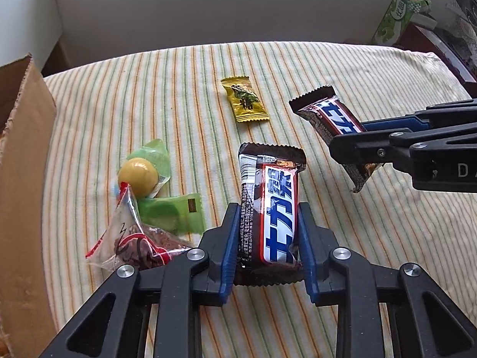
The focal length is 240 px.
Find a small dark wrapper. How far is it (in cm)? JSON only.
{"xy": [267, 253], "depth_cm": 9.8}
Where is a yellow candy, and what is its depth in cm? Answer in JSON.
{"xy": [137, 171], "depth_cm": 13.1}
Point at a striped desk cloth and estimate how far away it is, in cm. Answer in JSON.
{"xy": [267, 341], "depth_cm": 10.3}
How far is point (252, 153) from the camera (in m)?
0.139
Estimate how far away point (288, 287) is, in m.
0.125
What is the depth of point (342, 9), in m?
0.683
